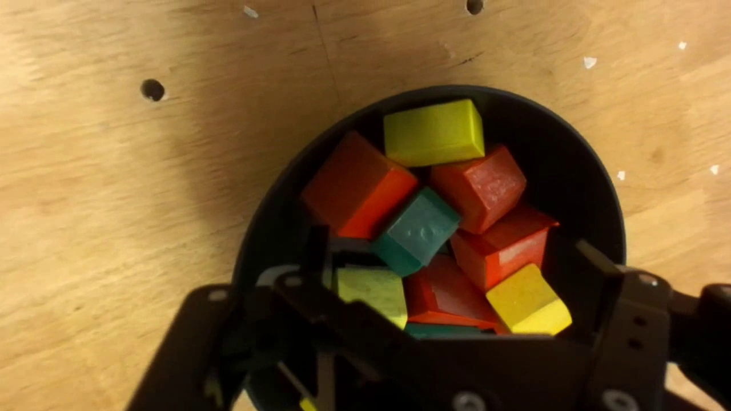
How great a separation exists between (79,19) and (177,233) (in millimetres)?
99

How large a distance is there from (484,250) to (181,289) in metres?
0.15

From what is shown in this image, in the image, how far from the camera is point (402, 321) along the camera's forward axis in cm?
18.4

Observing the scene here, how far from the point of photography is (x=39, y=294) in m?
0.19

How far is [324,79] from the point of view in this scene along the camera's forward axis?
0.20 meters

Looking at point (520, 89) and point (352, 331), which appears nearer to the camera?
point (352, 331)

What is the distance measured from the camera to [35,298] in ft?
0.64

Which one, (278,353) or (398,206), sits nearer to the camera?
(278,353)

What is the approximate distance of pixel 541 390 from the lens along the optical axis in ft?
0.27

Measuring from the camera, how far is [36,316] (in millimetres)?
196

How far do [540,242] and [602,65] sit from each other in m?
0.12

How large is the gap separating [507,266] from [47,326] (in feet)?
0.72

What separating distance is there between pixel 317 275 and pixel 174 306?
121mm

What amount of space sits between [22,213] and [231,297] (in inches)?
5.62

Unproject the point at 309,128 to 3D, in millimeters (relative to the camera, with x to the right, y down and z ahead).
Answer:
(-28, -39, 206)

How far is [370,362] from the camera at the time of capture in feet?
0.26

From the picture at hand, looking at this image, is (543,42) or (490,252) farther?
(543,42)

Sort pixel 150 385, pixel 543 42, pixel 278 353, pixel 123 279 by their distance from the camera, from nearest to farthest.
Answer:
pixel 150 385, pixel 278 353, pixel 123 279, pixel 543 42

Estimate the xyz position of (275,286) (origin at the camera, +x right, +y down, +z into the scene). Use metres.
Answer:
(-0.025, 0.021, 0.112)

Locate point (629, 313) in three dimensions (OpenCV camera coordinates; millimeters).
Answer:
(59, 24, 95)

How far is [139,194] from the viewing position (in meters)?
0.20

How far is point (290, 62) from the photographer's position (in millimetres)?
197

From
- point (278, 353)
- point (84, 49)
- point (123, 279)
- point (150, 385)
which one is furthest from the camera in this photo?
point (123, 279)
